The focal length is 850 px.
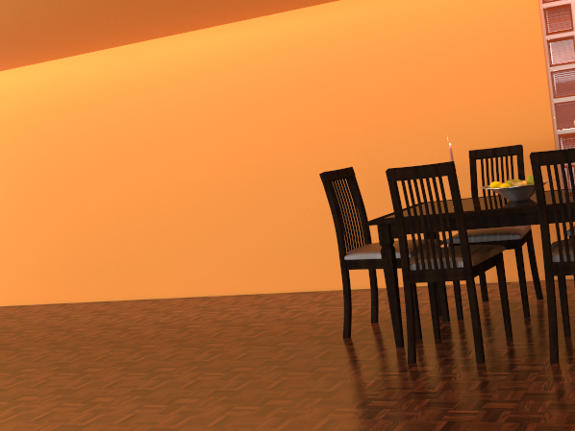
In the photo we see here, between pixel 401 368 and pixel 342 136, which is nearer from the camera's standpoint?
pixel 401 368

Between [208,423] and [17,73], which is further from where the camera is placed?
[17,73]

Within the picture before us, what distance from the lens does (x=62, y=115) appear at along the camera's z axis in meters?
6.30

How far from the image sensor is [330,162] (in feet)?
17.5

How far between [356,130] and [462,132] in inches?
26.5

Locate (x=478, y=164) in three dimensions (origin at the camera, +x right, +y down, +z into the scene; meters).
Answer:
(1.11, -0.30, 4.88)

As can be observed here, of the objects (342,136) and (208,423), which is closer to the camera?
(208,423)

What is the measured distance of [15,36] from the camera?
4.65m

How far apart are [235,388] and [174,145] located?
8.93 feet

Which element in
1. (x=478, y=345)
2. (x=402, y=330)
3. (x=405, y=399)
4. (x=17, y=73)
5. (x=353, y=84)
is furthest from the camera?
(x=17, y=73)

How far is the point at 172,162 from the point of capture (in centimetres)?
590

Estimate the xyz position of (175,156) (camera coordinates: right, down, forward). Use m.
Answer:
(-0.76, -0.40, 5.88)

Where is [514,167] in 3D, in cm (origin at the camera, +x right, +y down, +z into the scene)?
(130, -27, 479)

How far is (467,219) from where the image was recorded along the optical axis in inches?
139

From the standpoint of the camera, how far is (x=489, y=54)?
4.77m

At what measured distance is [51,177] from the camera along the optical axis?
643 centimetres

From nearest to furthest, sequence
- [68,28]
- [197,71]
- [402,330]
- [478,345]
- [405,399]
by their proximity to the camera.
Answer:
1. [405,399]
2. [478,345]
3. [402,330]
4. [68,28]
5. [197,71]

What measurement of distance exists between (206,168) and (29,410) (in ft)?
8.17

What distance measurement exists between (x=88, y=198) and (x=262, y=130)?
60.7 inches

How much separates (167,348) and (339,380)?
1.32m

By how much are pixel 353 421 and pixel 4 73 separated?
15.4ft

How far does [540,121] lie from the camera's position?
4.68 m

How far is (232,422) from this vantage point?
304cm
